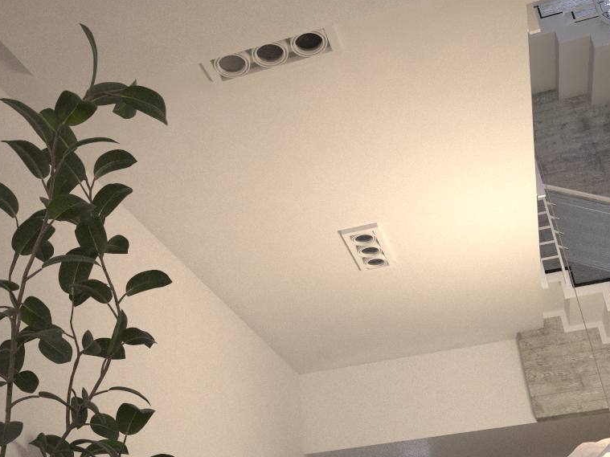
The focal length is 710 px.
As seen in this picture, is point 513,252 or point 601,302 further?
point 601,302

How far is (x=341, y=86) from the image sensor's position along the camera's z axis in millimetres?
3635

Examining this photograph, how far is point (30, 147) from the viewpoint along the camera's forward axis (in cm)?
215

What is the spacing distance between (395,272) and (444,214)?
0.87 meters

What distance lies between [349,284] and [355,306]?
17.1 inches

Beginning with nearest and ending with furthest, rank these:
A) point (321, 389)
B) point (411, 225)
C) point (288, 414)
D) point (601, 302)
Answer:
point (411, 225) < point (601, 302) < point (288, 414) < point (321, 389)

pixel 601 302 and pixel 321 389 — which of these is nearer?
pixel 601 302

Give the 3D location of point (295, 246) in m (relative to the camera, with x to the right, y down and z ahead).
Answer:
(-0.07, 0.13, 5.04)

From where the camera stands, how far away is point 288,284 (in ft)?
18.3

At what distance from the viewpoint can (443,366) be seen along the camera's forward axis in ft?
23.0

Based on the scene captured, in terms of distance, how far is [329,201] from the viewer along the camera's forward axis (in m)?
4.56

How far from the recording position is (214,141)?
13.0ft

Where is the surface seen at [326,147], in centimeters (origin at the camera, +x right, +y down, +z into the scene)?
(12, -46, 407)

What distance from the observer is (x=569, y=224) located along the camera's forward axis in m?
6.19

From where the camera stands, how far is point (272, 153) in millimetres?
4086

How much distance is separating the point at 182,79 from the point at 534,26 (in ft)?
5.64

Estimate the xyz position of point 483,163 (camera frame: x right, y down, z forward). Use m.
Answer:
(1.08, -0.39, 4.31)

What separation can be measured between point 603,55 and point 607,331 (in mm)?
2710

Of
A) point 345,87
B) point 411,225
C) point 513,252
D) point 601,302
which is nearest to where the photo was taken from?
point 345,87

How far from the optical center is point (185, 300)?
505cm

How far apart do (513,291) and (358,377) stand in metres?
2.01

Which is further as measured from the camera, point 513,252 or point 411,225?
point 513,252

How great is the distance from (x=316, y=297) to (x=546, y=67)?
12.6 ft
